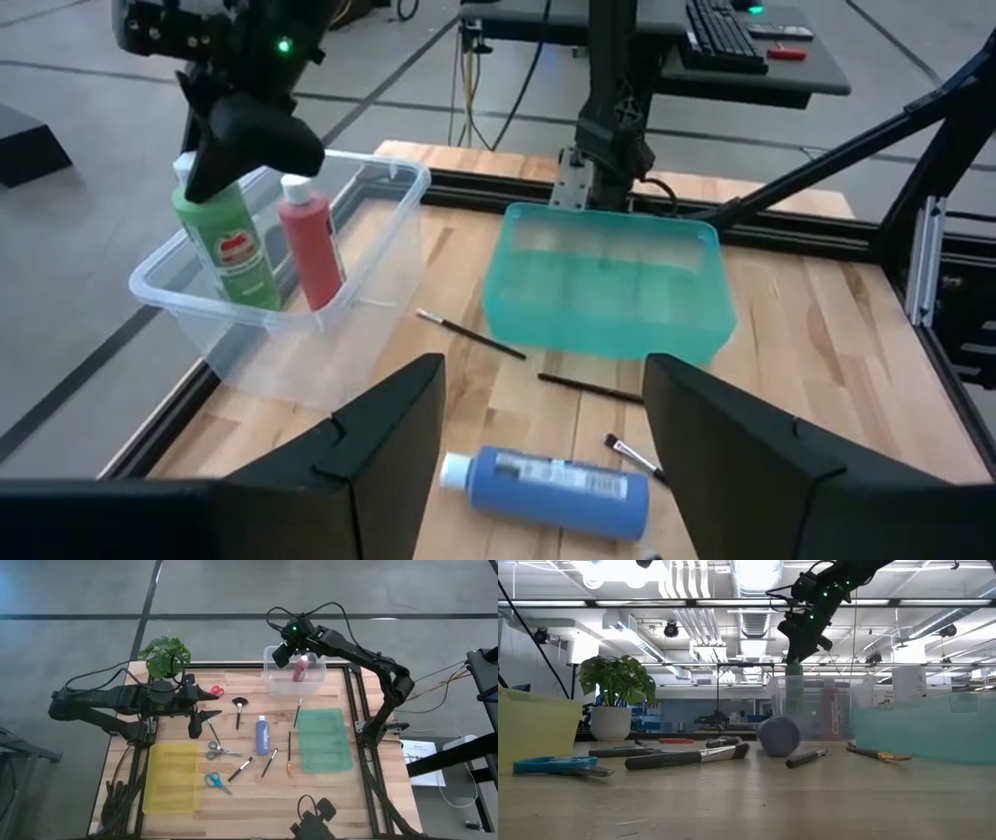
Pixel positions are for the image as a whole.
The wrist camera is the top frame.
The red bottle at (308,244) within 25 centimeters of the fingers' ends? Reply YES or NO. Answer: NO
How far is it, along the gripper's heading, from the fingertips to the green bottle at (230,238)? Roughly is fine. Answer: Roughly 30 centimeters.
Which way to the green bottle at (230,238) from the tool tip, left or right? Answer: Pretty sure it's left.
